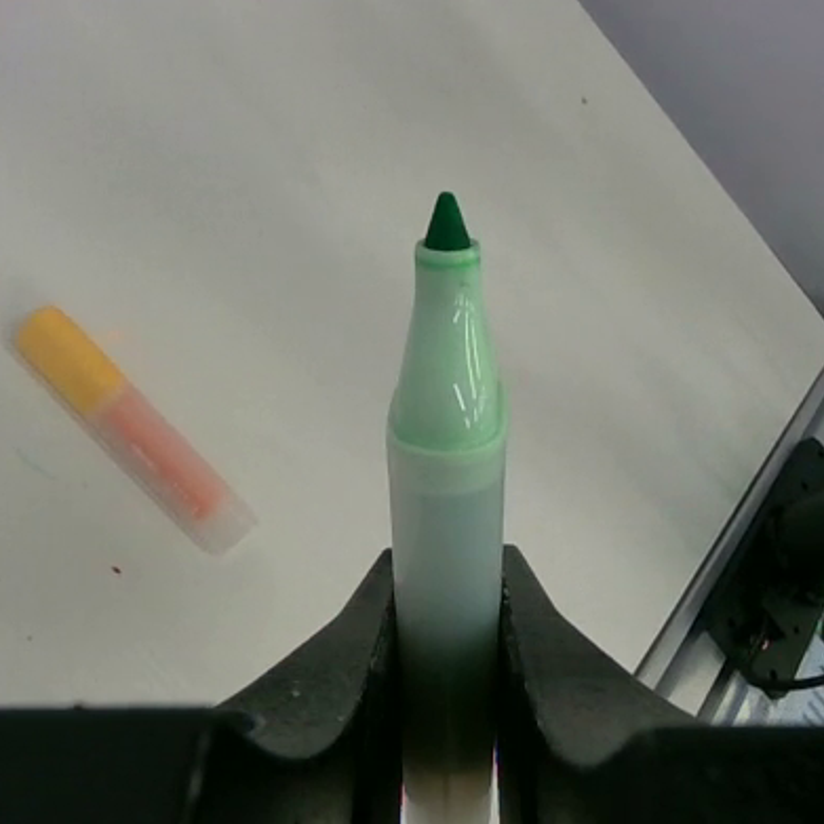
**If a function returns true when its first argument is nearer the camera, does `check(the orange pen located at column 57, row 350, the pale mint green pen located at column 447, row 414)` return true?**
no

**Looking at the front of a transparency of this image, is the orange pen located at column 57, row 350 on the right or left of the pale mint green pen located at column 447, row 414?**
left

**A vertical line starts at the photo's centre and slides sideways. To cross the orange pen located at column 57, row 350 before reaching a side edge, which way should it slide, left or right?**
left

